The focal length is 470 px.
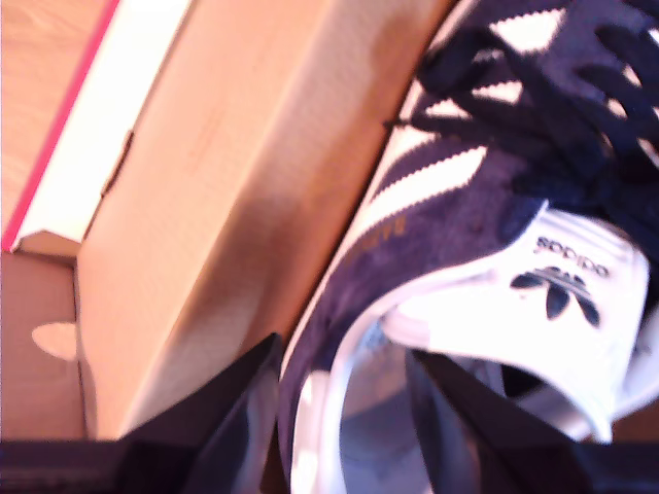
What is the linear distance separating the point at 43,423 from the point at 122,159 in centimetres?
18.4

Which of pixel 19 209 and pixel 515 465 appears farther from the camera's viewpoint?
pixel 19 209

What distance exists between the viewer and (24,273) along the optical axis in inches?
10.61

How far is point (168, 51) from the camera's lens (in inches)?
11.69

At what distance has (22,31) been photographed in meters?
0.38

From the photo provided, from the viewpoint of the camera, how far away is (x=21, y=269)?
0.27m

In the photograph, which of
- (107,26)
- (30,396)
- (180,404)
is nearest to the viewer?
(180,404)

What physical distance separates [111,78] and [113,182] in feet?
0.21

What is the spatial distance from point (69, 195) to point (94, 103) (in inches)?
2.34

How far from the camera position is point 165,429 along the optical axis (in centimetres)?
8.2

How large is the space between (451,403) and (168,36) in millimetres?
291

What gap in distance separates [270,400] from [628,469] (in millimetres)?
79

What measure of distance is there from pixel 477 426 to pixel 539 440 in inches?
0.40

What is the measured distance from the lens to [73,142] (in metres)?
0.29

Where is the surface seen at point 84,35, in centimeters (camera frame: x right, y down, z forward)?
(-18.7, -15.8, 35.1)

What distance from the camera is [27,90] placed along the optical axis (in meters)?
0.36

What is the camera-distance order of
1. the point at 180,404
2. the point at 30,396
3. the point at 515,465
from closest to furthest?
1. the point at 515,465
2. the point at 180,404
3. the point at 30,396

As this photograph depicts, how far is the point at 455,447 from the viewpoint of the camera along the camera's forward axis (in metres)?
0.09

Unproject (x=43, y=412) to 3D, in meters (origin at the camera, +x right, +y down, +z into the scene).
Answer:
(-0.104, 0.059, 0.168)

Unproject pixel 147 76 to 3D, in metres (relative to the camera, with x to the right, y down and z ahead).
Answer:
(-0.119, -0.108, 0.298)

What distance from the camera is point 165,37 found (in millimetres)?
296

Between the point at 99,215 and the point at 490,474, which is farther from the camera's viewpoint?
the point at 99,215

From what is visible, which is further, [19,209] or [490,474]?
[19,209]
